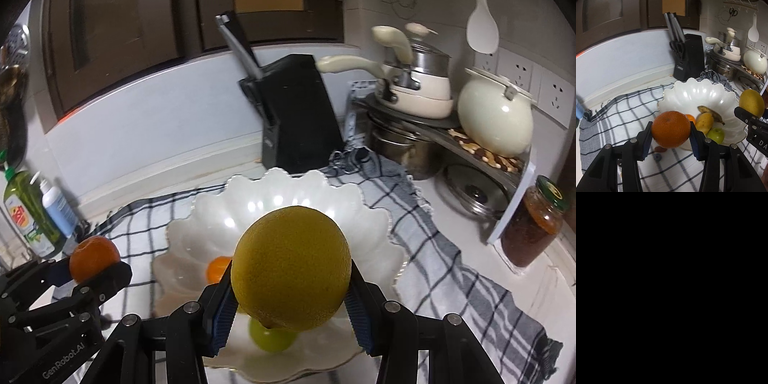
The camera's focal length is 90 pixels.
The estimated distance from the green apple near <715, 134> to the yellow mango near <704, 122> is 48 millimeters.
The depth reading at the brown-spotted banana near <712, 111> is 265 millimeters.
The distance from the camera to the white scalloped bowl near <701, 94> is 343 millimeters.
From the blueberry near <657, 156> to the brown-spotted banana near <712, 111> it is 207 millimeters.
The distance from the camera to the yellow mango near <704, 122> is 231 millimeters.
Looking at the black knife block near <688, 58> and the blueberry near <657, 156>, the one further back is the black knife block.
